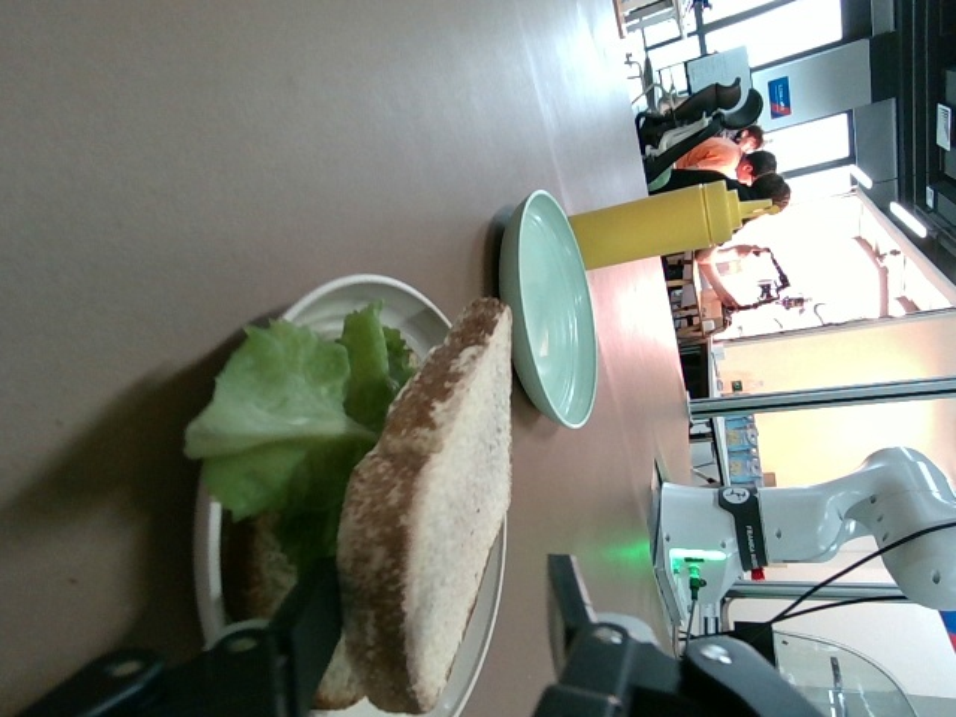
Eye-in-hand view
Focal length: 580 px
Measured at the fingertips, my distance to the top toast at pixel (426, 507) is 33 mm.
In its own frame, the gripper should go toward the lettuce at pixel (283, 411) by 46 mm left and 49 mm up.
